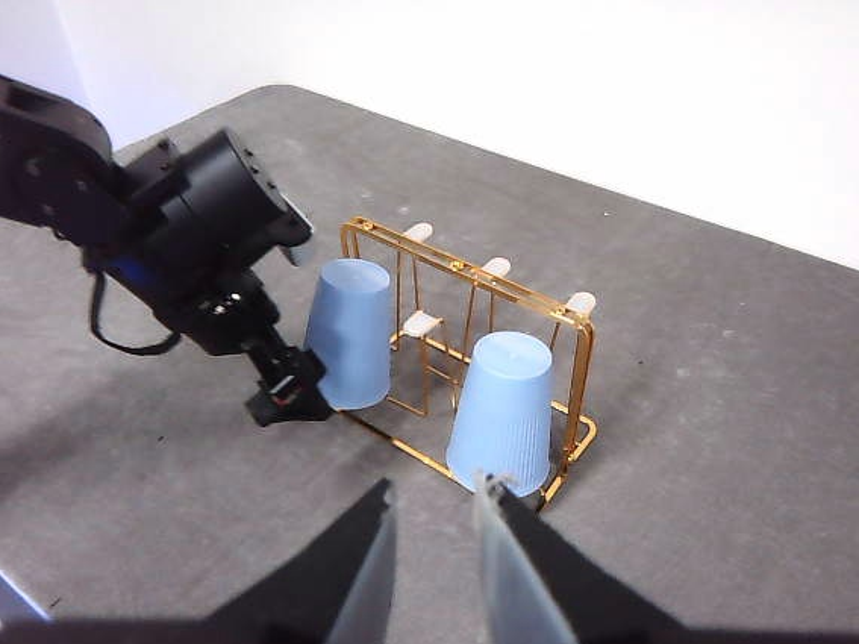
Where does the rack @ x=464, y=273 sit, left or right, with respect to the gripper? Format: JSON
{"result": "right"}
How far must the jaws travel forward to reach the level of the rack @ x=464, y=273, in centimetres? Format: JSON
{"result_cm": 38.7}
